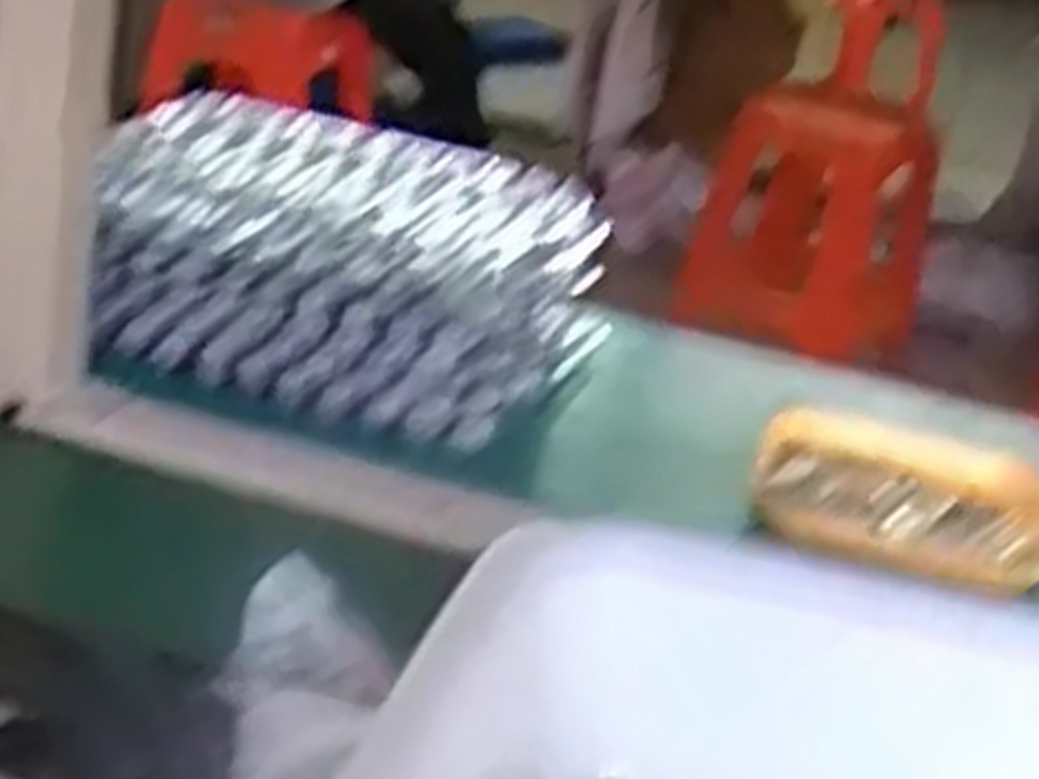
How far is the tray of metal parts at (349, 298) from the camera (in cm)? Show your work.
Endpoints: (97, 223), (607, 337)
True size ≈ 28.7 cm
Size in pixels = √((607 − 97)² + (337 − 223)²) = 523 px
Focal length ≈ 1790 px
Distance from the camera = focal length × true size / size in pixels = 1790 × 28.7 / 523 = 98.2 cm
